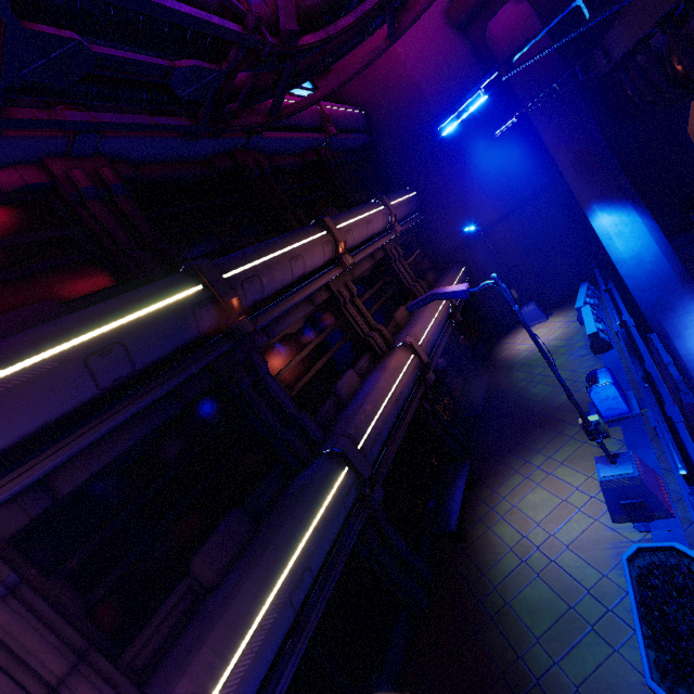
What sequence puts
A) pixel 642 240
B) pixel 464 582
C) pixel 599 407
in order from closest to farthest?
pixel 464 582, pixel 599 407, pixel 642 240

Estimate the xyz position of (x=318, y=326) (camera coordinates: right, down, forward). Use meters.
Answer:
(-0.87, -0.60, 10.46)

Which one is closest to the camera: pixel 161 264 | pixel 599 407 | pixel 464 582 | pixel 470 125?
pixel 161 264

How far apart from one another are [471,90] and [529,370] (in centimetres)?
1198

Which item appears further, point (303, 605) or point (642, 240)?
point (642, 240)

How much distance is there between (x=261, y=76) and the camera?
9.03 meters

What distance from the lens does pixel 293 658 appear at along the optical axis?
5434 millimetres

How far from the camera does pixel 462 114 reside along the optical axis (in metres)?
5.05

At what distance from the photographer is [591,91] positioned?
1491 cm

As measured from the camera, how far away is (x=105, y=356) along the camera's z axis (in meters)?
5.02

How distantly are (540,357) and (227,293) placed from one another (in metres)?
13.2

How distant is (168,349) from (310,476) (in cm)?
359

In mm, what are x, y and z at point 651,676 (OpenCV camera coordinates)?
(4058, 4390, 4629)

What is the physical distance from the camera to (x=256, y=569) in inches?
214

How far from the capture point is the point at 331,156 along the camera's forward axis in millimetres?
14625

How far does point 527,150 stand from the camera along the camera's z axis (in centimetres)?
1700

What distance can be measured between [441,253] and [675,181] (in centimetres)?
1011

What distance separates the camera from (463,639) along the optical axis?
23.8 ft

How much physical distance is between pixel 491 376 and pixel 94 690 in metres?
15.4

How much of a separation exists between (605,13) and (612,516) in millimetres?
8501

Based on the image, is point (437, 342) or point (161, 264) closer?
point (161, 264)

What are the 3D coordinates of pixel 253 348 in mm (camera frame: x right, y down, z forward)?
(-2123, 37, 7855)

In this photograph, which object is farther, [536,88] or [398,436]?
[536,88]
